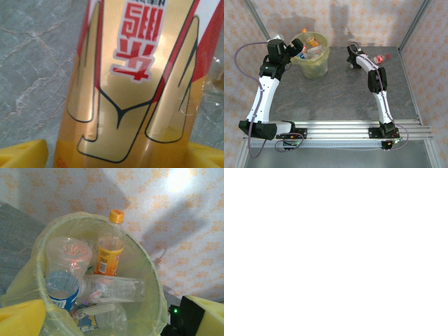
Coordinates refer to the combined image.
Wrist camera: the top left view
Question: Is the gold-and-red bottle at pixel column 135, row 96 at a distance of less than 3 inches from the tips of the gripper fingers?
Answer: yes

